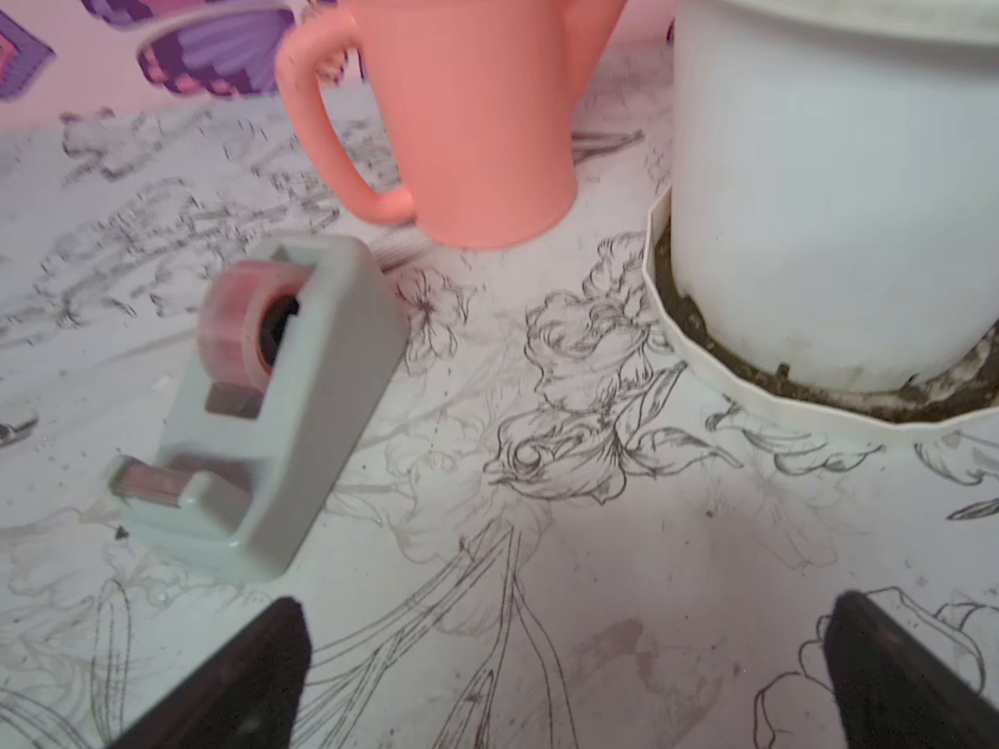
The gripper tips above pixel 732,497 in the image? No.
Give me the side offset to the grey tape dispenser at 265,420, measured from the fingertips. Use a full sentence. Taken left-right from the claw, the grey tape dispenser at 265,420 is located 0.103 m to the left.
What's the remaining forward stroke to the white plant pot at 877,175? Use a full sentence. Only counting the approach direction, the white plant pot at 877,175 is forward of the fingertip plane by 0.075 m.
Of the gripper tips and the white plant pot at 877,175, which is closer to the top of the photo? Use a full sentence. The white plant pot at 877,175 is closer to the top edge than the gripper tips.
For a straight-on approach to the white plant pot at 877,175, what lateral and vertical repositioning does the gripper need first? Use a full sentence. Relative to where the gripper currently aims, the white plant pot at 877,175 lies 0.078 m to the right and 0.060 m up.
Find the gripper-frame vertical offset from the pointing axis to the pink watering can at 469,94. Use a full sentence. To bring the jaws onto the pink watering can at 469,94 vertically in the wrist view, the gripper should travel 0.070 m up.
